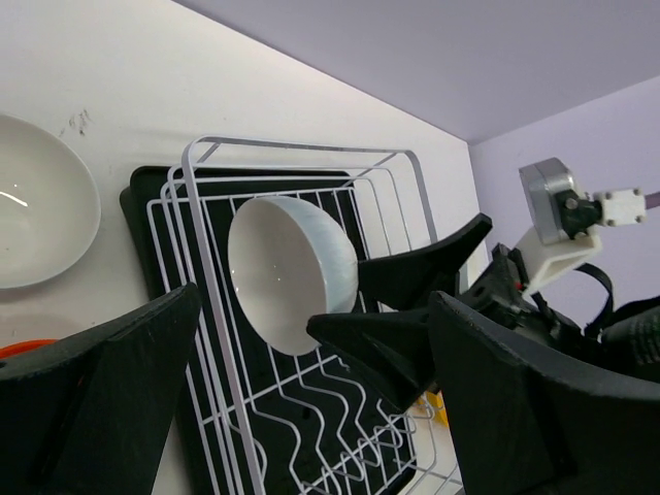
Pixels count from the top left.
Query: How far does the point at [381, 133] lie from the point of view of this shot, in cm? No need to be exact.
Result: 72 cm
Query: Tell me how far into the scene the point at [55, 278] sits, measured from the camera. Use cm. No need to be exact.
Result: 32 cm
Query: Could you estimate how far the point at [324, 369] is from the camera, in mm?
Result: 442 mm
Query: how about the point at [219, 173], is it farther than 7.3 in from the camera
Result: yes
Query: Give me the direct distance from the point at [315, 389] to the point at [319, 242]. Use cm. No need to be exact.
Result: 22 cm
